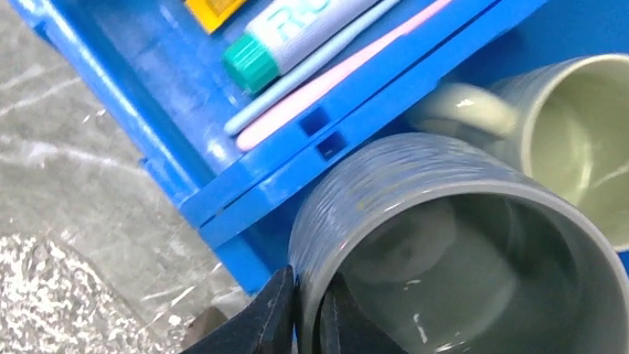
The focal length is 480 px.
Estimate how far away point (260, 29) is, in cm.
24.6
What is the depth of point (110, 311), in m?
0.275
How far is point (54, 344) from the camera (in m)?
0.272
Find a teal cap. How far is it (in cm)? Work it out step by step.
Pixel: (249, 63)
Opposite edges: (233, 43), (266, 85)
Apparent size = sqrt((266 - 233)**2 + (85 - 43)**2) = 53 px
Physical size ~ 2.7 cm
Distance = focal length * physical size / apparent size = 480 * 2.7 / 53 = 24.5 cm
